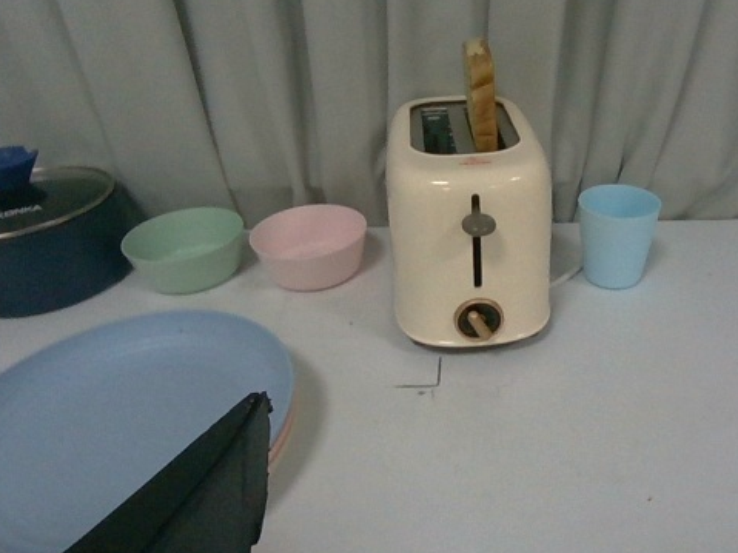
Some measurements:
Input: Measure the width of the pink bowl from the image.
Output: approximately 11.2 cm
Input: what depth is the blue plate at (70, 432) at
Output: approximately 44.3 cm
